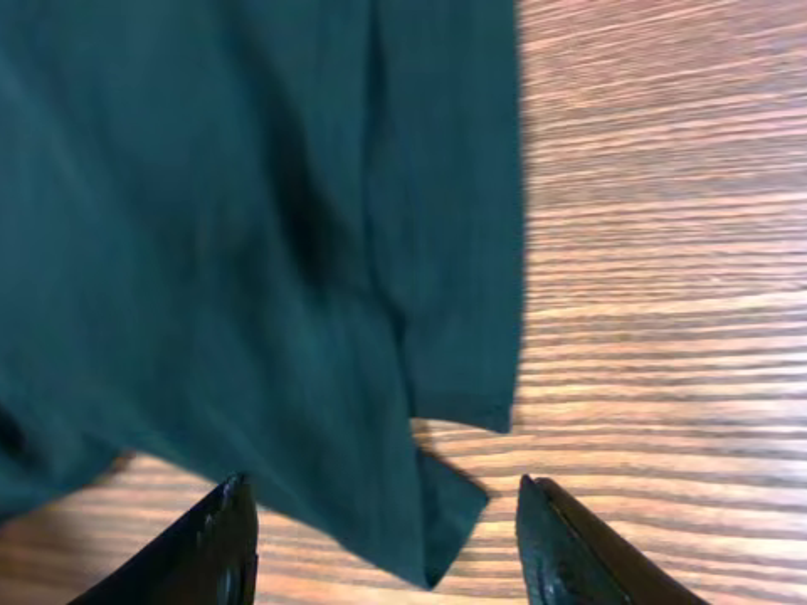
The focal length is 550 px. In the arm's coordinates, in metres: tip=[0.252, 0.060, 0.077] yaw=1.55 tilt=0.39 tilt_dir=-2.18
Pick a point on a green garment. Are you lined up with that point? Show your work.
Green garment: pixel (194, 184)
Going straight down, the gripper lands at: (489, 353)
Gap right in the picture ~ -0.113 m
Gap up in the picture ~ 0.053 m
Picture right, in the arm's axes = (cos(yaw), sin(yaw)) = (cos(1.55), sin(1.55)) = (0.021, 1.000)
Picture up, in the arm's axes = (-sin(yaw), cos(yaw)) = (-1.000, 0.021)
Move = gap right * picture right + gap up * picture up = -0.113 * (0.021, 1.000) + 0.053 * (-1.000, 0.021) = (-0.055, -0.112) m
New position = tip + move = (0.252, 0.060) + (-0.055, -0.112) = (0.197, -0.052) m
Distance to move = sqrt((-0.055)**2 + (-0.112)**2) = 0.125 m
Lined up (within 0.02 m)? 0.125 >= 0.02, so no
